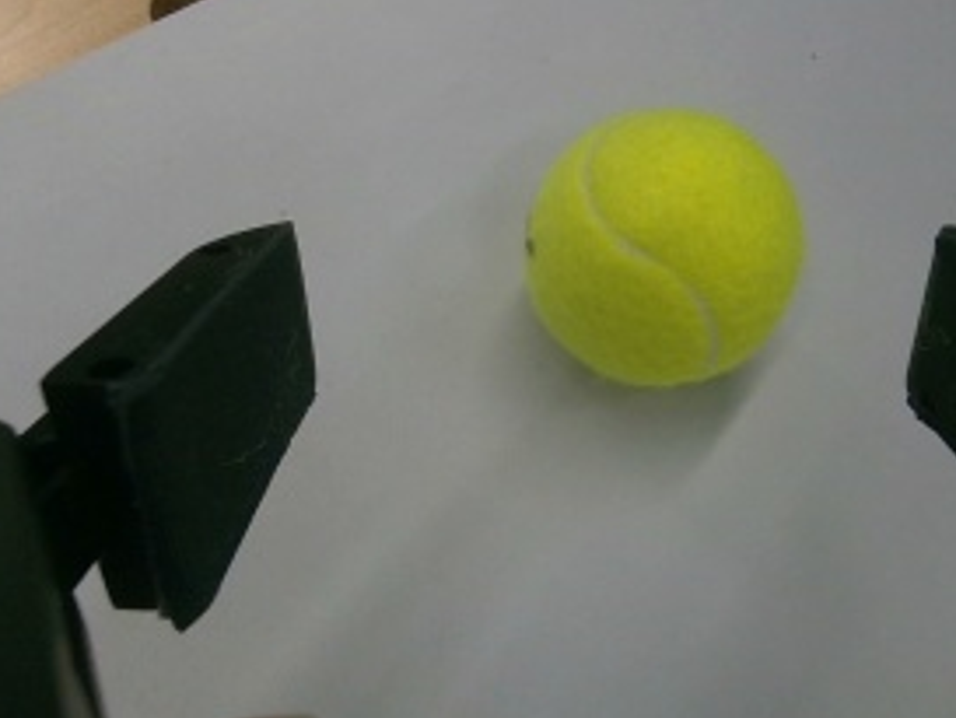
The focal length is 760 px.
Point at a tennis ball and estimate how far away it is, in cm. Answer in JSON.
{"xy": [663, 222], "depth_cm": 15.7}
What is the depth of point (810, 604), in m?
0.184
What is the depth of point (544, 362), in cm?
20.3
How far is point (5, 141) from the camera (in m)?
0.207
